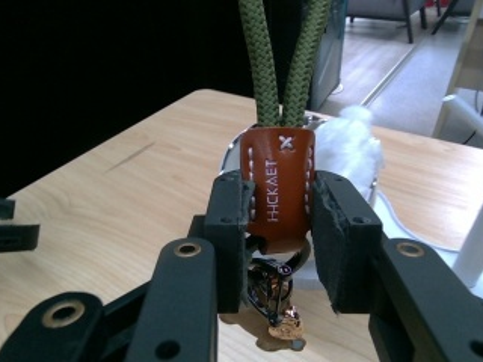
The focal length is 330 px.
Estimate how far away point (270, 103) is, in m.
0.093
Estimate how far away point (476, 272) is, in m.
0.253
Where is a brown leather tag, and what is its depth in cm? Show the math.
Position in the image: (276, 147)
Edge pixels: (277, 127), (277, 252)
Apparent size = 252 − 127 = 125 px
Physical size ≈ 3.6 cm
Depth = focal length × physical size / apparent size = 330 × 3.6 / 125 = 9.5 cm
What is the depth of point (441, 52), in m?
2.533
